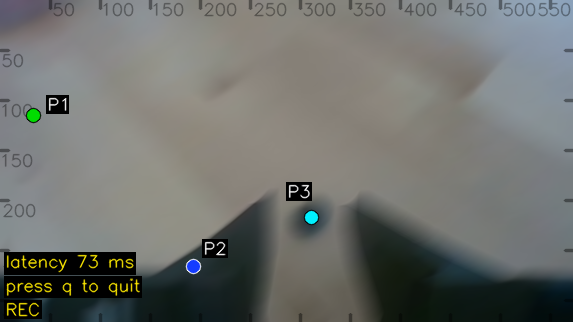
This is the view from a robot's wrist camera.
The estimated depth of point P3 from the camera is 6in.
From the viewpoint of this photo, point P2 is 2in away.
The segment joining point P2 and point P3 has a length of 4in.
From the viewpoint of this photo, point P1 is 9in away.
